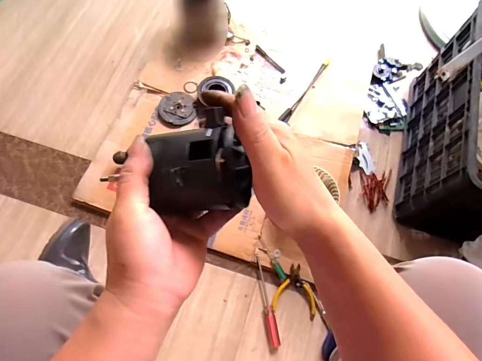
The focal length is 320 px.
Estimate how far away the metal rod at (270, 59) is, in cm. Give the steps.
Edge pixels: (255, 46), (284, 73)
Actual size parallel to the image plane ≈ 11.9 cm
Size in pixels = √((284 - 255)² + (73 - 46)²) = 40 px
Depth = focal length · actual size / size in pixels = 320 · 11.9 / 40 = 95.2 cm
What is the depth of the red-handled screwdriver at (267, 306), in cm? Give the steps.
Edge pixels: (256, 254), (276, 350)
Actual size parallel to the image plane ≈ 22.1 cm
Size in pixels = √((276 - 256)² + (350 - 254)²) = 98 px
Depth = focal length · actual size / size in pixels = 320 · 22.1 / 98 = 72.2 cm
